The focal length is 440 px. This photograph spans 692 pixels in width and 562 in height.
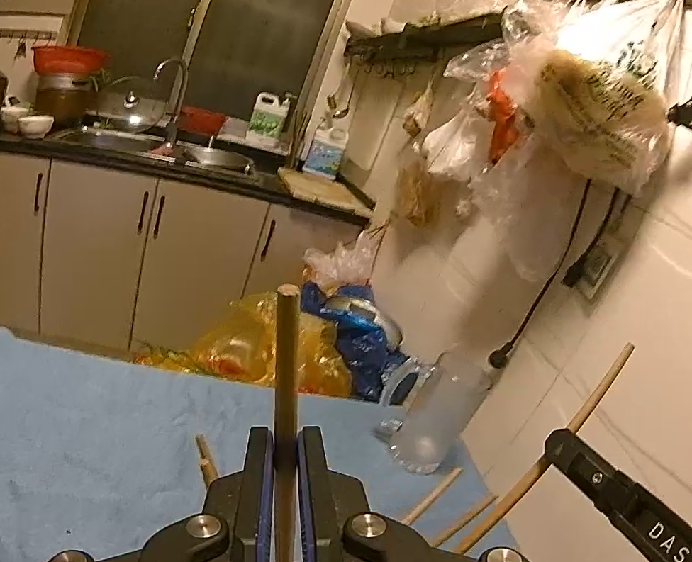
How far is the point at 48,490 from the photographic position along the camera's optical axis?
0.961ft

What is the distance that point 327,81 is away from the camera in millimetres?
1702

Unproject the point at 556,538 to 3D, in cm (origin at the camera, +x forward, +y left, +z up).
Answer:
(53.2, -34.5, -38.2)

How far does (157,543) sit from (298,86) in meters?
1.982

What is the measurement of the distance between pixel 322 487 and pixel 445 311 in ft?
3.035

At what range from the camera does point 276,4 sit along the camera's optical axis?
1.617 metres

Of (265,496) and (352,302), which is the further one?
(352,302)

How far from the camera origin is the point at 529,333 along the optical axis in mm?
731

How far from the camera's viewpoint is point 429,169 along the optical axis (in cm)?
97.2

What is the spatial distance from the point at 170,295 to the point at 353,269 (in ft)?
2.105

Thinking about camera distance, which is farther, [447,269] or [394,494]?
[447,269]

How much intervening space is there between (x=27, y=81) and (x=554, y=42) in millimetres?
1852

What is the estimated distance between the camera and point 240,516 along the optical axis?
74 mm

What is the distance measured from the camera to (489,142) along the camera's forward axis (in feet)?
2.793

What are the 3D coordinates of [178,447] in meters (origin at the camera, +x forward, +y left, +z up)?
(0.416, 0.177, -0.177)

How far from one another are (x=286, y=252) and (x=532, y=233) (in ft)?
3.031

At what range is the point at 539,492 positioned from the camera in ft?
1.968

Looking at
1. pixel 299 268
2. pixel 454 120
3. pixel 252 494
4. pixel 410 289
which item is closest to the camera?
pixel 252 494

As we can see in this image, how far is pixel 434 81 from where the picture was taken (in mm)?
1181

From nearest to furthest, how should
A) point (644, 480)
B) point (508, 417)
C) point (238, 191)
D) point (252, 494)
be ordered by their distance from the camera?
point (252, 494)
point (644, 480)
point (508, 417)
point (238, 191)

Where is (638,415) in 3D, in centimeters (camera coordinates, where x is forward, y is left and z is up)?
(48.9, -41.8, -17.1)

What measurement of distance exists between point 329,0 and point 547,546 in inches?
80.54

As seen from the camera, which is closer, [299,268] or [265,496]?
[265,496]
